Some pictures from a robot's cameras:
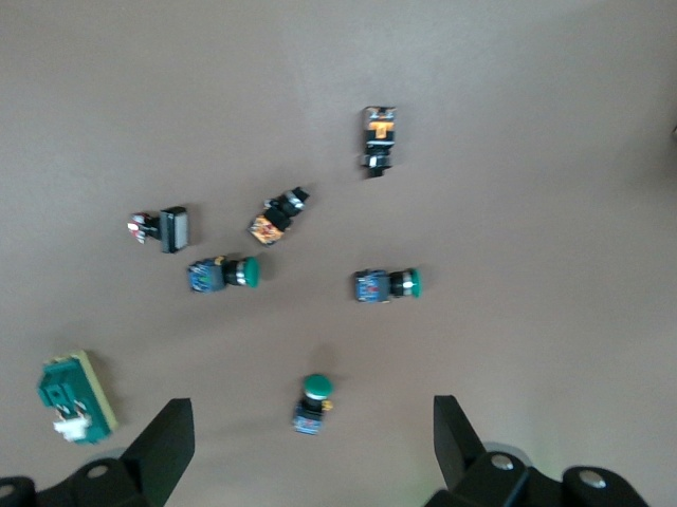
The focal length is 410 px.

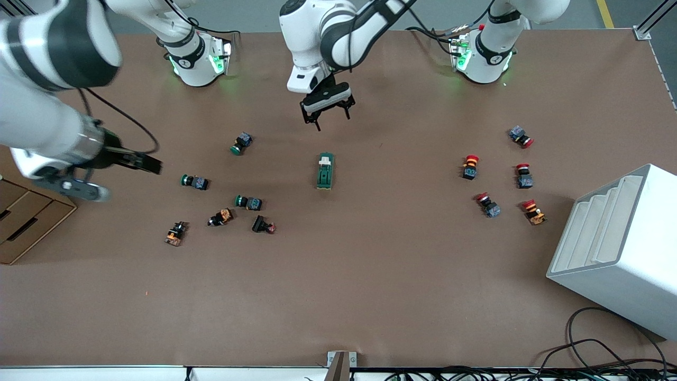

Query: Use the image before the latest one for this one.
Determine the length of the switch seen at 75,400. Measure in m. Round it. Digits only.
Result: 0.12
